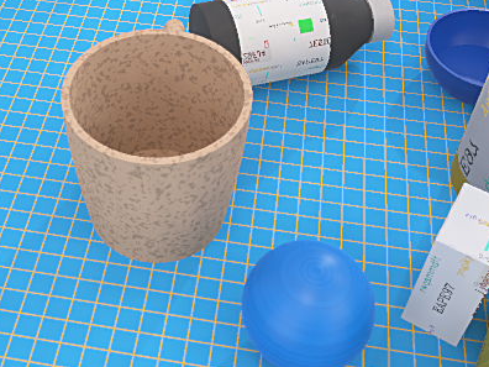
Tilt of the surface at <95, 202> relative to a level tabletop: 84 degrees
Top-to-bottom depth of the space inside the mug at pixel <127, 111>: 3.0 in
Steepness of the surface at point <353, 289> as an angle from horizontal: 35 degrees
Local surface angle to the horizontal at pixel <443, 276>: 90 degrees
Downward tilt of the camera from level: 51 degrees
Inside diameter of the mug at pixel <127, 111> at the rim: 3.1 in
